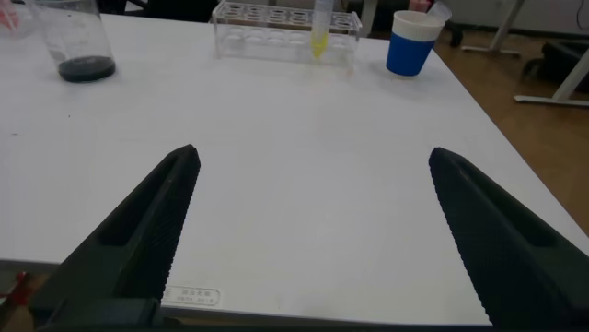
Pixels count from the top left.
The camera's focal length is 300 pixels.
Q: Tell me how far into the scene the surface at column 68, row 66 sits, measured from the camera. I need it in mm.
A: The depth is 408 millimeters.
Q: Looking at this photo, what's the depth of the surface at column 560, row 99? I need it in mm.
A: The camera is 2004 millimeters from the surface at column 560, row 99.
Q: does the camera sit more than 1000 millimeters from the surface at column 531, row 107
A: Yes.
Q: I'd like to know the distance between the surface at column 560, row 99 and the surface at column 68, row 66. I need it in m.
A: 2.683 meters or so.
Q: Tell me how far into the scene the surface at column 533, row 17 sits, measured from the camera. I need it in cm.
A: It's roughly 318.7 centimeters from the lens.
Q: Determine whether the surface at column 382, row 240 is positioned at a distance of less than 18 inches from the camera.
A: Yes.
